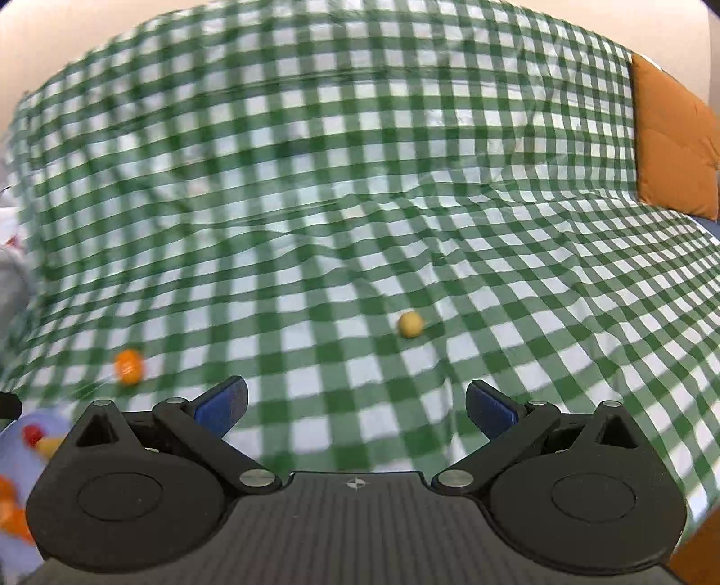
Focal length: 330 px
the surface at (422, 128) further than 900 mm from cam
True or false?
false

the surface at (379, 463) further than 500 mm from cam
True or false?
false

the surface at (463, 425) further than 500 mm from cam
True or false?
false

